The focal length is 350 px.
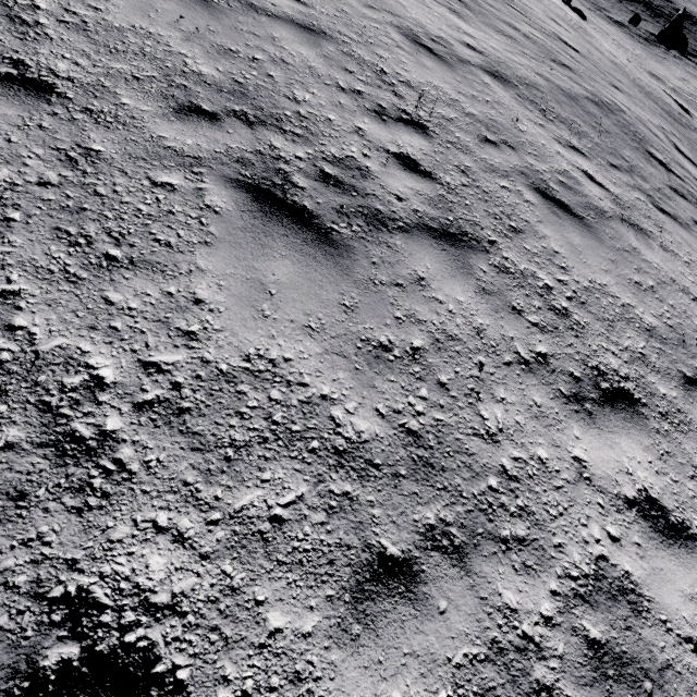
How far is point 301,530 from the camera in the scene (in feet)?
6.11

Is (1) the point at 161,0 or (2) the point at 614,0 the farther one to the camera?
(2) the point at 614,0

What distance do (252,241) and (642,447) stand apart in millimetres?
3744

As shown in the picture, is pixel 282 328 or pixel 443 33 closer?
pixel 282 328

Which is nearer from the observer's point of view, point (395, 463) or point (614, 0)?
point (395, 463)

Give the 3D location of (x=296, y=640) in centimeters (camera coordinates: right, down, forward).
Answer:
(-24, 136, 162)

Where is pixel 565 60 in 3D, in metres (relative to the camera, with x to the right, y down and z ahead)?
(6.55, -8.68, 10.50)

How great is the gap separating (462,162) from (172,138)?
3482mm

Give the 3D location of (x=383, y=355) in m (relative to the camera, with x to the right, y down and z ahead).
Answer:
(0.27, 0.05, 2.61)

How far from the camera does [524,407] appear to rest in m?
2.78

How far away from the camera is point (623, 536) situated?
245cm

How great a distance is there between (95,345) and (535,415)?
3.09 m

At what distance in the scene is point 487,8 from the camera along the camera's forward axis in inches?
417

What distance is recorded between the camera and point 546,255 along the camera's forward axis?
163 inches

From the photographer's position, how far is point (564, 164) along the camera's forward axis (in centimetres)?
582

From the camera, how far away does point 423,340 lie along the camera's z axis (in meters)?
2.81

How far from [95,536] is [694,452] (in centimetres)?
468

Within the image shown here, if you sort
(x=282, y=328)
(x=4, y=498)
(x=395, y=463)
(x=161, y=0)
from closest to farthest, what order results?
(x=4, y=498)
(x=395, y=463)
(x=282, y=328)
(x=161, y=0)

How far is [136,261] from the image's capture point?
2.36 m

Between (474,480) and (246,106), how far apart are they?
4.13 m

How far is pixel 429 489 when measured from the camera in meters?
2.20

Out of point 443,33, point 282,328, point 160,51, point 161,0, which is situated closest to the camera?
point 282,328

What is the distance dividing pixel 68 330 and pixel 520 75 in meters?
9.79
